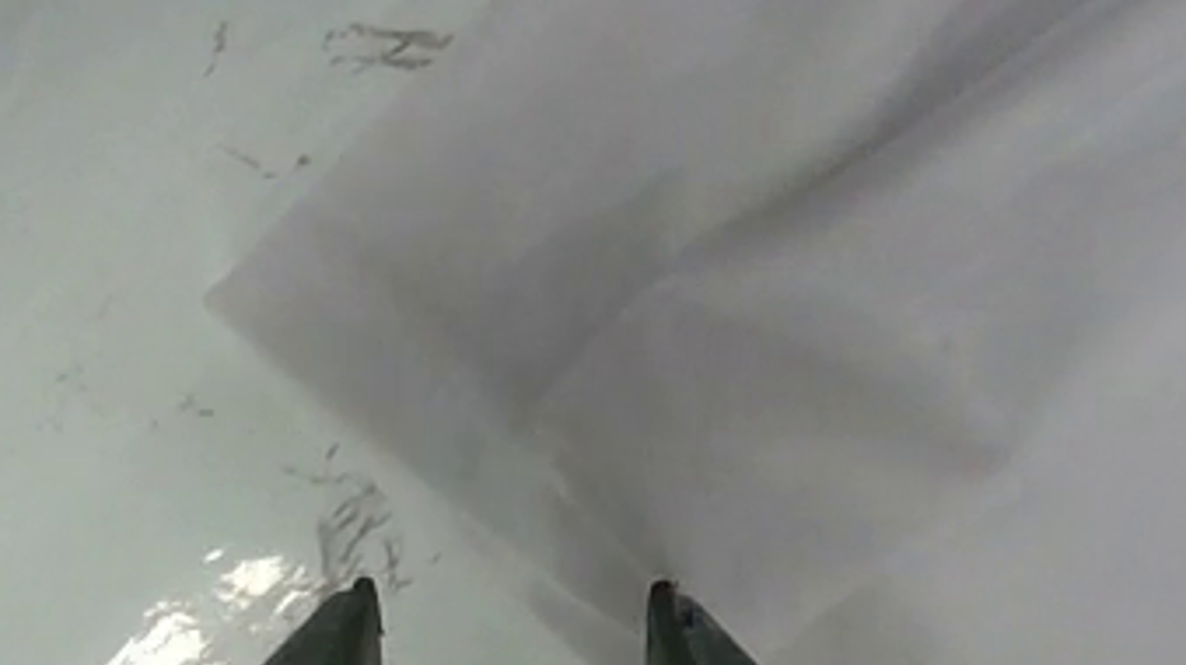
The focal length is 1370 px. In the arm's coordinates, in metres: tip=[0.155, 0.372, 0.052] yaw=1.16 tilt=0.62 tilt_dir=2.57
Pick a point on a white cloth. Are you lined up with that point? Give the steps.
White cloth: at (1037, 225)
Where the gripper would land if lowered straight down: (478, 515)
Error right in the picture ≈ 0.076 m
Error up in the picture ≈ 0.039 m
Picture right, in the arm's axes = (cos(yaw), sin(yaw)) = (cos(1.16), sin(1.16)) = (0.399, 0.917)
Picture up, in the arm's axes = (-sin(yaw), cos(yaw)) = (-0.917, 0.399)
Move = error right × picture right + error up × picture up = 0.076 × (0.399, 0.917) + 0.039 × (-0.917, 0.399) = (-0.005, 0.085) m
Goal = tip + move = (0.155, 0.372) + (-0.005, 0.085) = (0.150, 0.457) m
Length of the move = √((-0.005)² + 0.085²) = 0.085 m
Lined up (within 0.02 m)? 0.085 ≥ 0.02, so no
